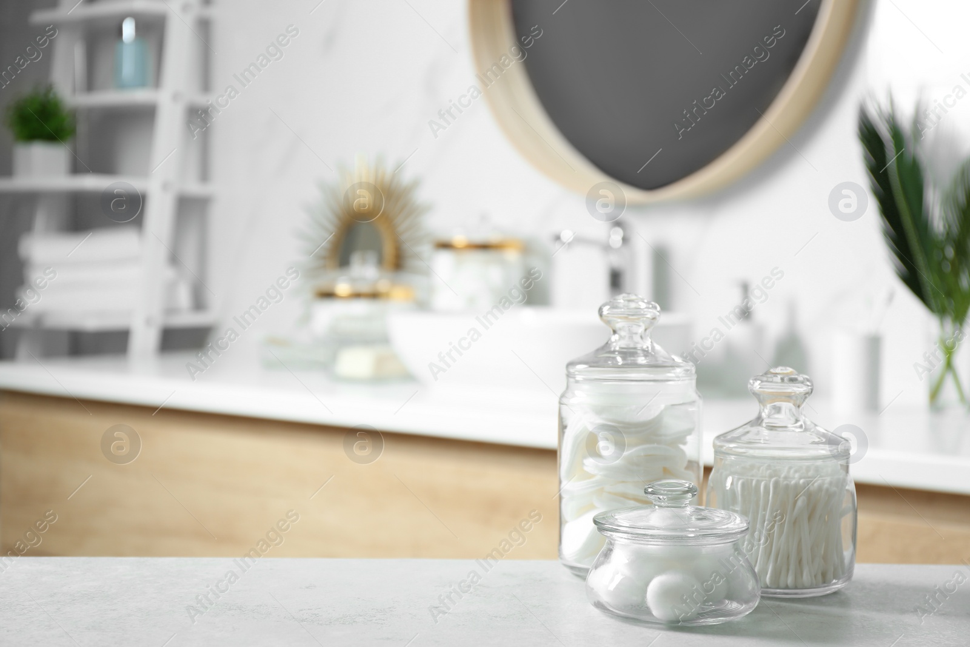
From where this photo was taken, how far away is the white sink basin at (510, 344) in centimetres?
194.6
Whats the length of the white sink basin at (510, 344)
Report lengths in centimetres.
39.9
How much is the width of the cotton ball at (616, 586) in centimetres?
3.4
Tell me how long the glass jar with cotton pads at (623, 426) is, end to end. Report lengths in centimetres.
22.8
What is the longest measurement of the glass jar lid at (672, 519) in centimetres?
11.3
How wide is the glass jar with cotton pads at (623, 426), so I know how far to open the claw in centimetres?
11.7
